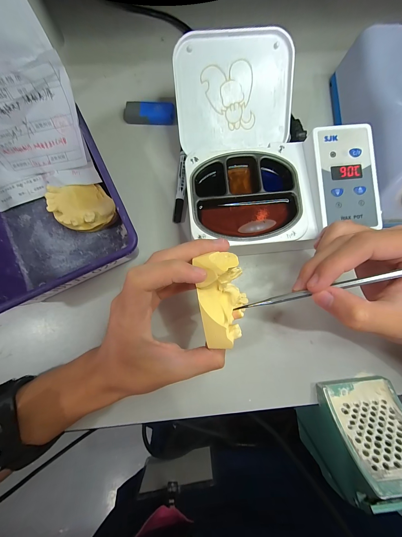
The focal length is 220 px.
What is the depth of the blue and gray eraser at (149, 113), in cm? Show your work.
Opposite edges: (123, 113), (175, 113)
True size ≈ 6.7 cm
Apparent size = 175 − 123 = 52 px
Distance = focal length × true size ÷ apparent size = 220 × 6.7 ÷ 52 = 28.3 cm
